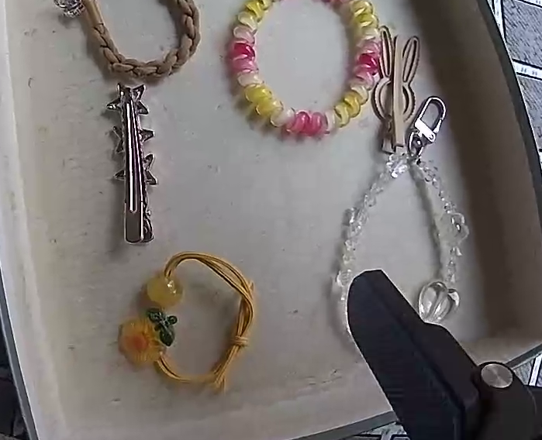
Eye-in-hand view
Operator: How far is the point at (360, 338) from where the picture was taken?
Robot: roughly 114 mm
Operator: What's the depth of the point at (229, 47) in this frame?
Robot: roughly 190 mm
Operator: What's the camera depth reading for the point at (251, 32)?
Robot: roughly 187 mm
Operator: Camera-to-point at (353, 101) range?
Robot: roughly 190 mm
